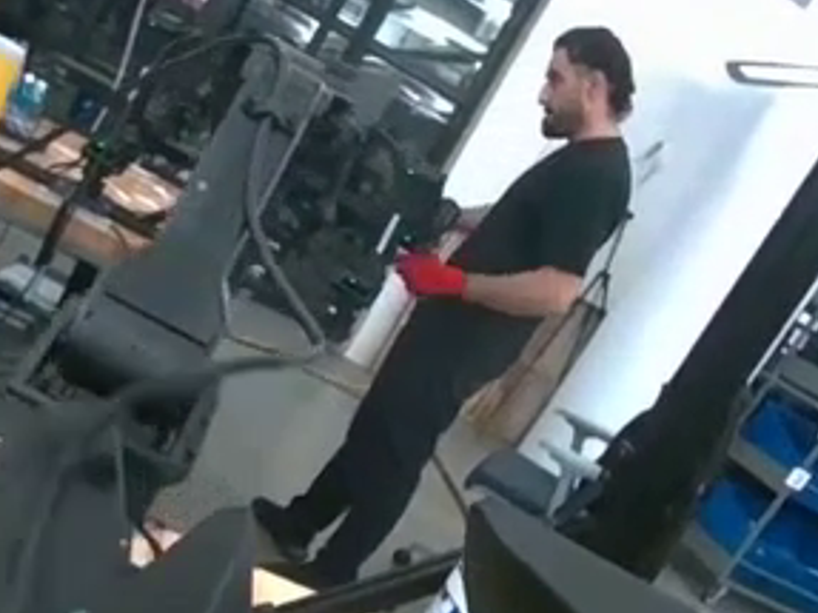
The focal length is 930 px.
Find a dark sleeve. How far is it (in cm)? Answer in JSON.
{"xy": [585, 201], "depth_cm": 227.1}
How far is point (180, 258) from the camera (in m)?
0.44
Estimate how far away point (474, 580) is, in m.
0.10
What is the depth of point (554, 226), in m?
2.27
